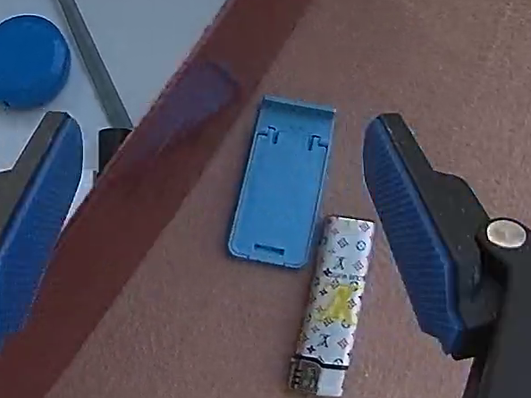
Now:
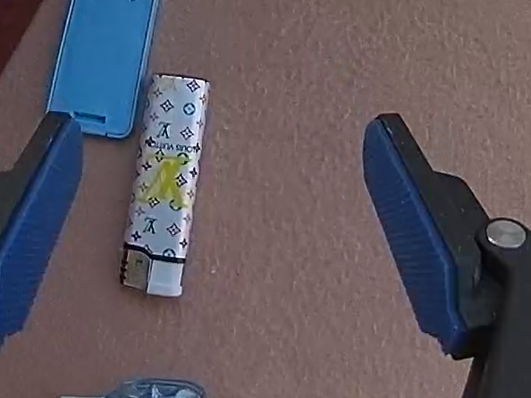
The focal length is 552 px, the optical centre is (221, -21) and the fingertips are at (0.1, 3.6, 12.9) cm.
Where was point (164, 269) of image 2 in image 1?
[332, 375]
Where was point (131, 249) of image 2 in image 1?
[304, 360]
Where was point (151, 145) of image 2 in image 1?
[328, 275]
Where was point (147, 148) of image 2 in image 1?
[325, 277]
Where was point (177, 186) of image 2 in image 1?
[348, 308]
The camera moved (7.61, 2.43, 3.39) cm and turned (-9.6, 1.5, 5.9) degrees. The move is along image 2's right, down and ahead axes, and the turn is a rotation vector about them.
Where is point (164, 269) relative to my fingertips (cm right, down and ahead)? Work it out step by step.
Same point in image 1: (332, 375)
Lens distortion: too large to triangulate
Depth by eye ≈ 17.5 cm
Right of the camera ≈ -2.0 cm
Down from the camera ≈ 10.2 cm
Offset = (right, down, depth) − fingertips = (-2.0, 10.2, 17.5) − (0.1, 3.6, 12.9) = (-2.1, 6.6, 4.6) cm
Would closing now pinch that exact spot? no
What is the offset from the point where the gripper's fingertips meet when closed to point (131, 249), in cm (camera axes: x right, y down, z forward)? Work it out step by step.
Same point in image 1: (304, 360)
Lens distortion: too large to triangulate
Depth by eye ≈ 17.8 cm
Right of the camera ≈ -3.2 cm
Down from the camera ≈ 9.6 cm
Offset = (right, down, depth) − fingertips = (-3.2, 9.6, 17.8) − (0.1, 3.6, 12.9) = (-3.3, 6.0, 4.9) cm
Would closing now pinch that exact spot? no
